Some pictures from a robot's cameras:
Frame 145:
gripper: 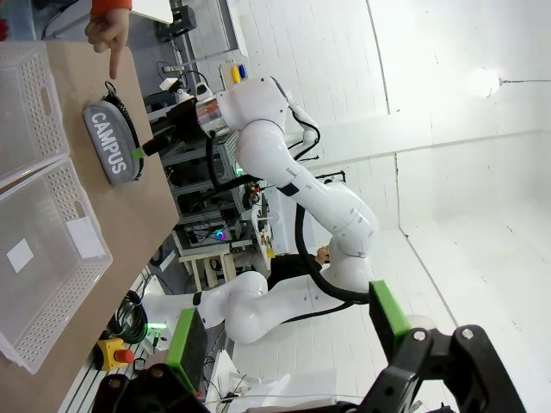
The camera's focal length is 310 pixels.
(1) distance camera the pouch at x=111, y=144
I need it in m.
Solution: 0.63 m.
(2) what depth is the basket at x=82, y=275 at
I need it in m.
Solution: 0.49 m.
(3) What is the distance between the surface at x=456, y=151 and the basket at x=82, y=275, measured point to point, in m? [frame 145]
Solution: 3.66 m.
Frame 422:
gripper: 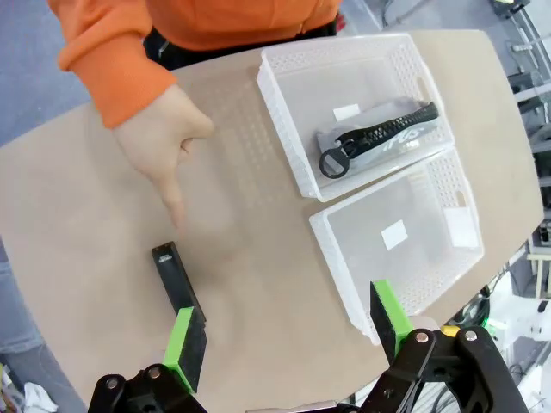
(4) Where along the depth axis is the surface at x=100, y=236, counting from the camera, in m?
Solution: 0.36 m.
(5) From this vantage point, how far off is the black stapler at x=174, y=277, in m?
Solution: 0.36 m.
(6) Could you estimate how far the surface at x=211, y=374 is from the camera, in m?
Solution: 0.41 m.
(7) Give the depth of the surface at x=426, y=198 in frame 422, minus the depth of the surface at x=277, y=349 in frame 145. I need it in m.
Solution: -1.84 m.
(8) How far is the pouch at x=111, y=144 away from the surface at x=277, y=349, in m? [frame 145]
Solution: 2.24 m.
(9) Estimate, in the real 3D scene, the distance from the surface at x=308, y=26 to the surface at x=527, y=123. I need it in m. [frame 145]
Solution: 2.84 m.
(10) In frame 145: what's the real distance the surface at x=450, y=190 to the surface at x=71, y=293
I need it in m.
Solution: 3.75 m.
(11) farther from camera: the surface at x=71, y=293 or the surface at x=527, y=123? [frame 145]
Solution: The surface at x=527, y=123.
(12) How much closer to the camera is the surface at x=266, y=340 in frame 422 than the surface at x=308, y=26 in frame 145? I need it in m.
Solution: 2.39 m.
